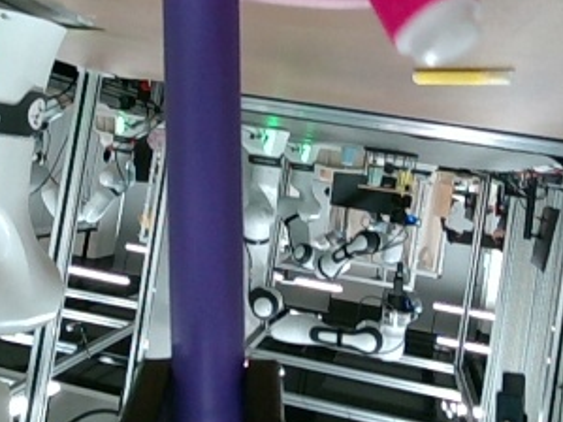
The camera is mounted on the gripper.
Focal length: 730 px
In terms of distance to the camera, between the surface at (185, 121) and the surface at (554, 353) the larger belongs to the surface at (554, 353).
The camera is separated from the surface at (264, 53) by 904 mm.
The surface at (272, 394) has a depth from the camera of 147 mm.
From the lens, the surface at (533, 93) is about 912 mm away.
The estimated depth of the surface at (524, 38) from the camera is 606 mm.
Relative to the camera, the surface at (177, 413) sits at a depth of 146 mm.
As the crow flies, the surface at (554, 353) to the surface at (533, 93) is 1222 mm.
